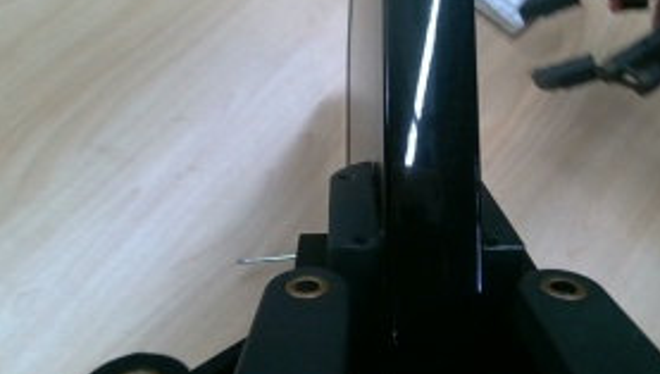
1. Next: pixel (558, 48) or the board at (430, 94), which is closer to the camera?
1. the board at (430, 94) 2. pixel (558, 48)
1
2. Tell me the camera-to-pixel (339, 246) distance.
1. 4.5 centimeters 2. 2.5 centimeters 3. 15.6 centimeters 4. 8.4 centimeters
4
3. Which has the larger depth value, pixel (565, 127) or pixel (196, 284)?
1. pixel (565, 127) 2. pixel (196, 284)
1
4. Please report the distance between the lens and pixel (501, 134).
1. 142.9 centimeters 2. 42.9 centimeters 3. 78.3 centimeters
2
